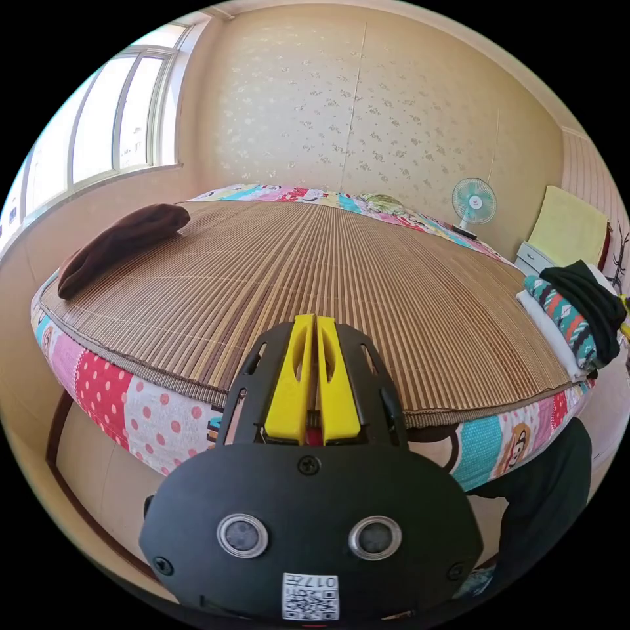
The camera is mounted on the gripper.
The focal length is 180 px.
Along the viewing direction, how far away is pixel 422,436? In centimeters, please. Its depth is about 16 cm.
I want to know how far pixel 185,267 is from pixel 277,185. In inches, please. It comes to 71 in.
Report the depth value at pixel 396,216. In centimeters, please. Roughly 117 cm from the viewpoint.
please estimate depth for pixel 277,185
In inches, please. Roughly 62 in.
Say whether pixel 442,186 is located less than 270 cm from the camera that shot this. yes
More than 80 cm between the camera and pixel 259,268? no
